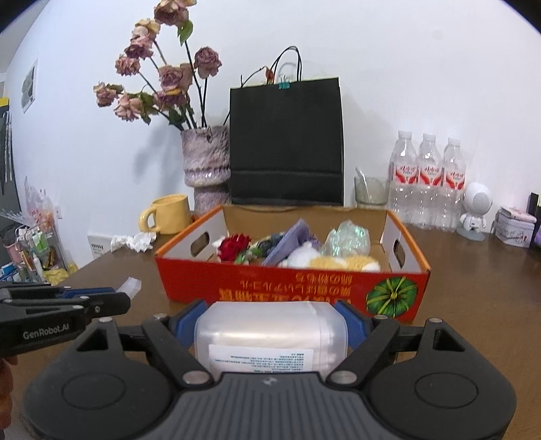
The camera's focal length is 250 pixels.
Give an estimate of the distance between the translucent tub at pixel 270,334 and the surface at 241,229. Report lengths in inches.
16.5 in
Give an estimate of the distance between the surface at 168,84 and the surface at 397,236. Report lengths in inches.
20.6 in
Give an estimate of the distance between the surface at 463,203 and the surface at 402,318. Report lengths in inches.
16.4 in
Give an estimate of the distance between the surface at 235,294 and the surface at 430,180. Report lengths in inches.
18.8 in
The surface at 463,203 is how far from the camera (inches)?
It's 18.4 in away.
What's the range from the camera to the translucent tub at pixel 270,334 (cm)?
Approximately 9.2 cm.
